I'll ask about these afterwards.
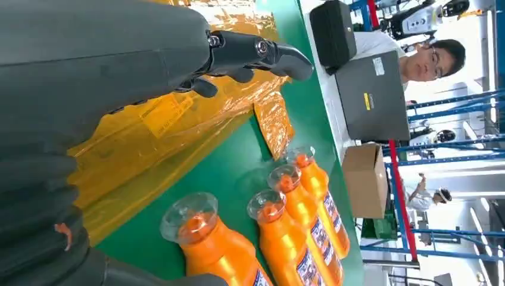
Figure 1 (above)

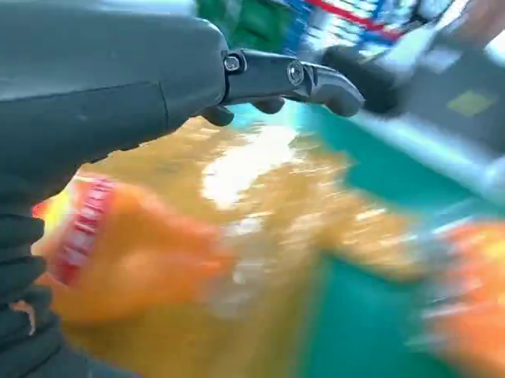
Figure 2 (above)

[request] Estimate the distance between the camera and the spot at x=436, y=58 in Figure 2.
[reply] 76cm.
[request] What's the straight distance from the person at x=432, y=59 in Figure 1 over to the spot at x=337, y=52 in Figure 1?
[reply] 64cm.
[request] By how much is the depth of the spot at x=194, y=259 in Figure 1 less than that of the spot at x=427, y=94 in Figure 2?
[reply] 57cm.
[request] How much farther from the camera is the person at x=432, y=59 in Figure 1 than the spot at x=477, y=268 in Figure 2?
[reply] 87cm.
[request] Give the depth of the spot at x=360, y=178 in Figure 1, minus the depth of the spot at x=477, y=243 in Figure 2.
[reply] 53cm.
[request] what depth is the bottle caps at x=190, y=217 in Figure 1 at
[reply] 24cm.
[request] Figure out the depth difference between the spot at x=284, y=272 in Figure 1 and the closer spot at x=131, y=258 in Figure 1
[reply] 14cm.
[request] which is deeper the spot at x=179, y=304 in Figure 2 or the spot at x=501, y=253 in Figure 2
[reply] The spot at x=501, y=253 in Figure 2.
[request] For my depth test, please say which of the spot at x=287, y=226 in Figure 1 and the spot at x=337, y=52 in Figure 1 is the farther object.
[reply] The spot at x=337, y=52 in Figure 1.
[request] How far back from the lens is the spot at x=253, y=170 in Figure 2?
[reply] 42cm.
